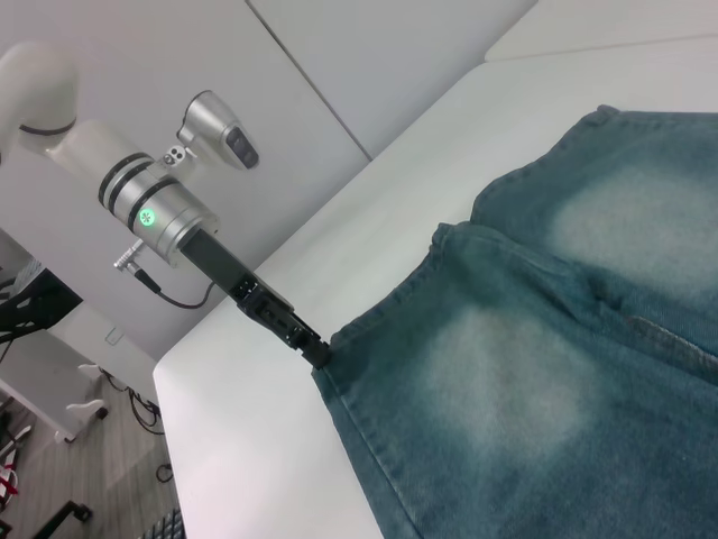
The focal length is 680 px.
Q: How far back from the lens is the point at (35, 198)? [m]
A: 0.774
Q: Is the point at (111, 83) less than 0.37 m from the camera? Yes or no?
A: No
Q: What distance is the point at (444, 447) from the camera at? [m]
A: 0.414
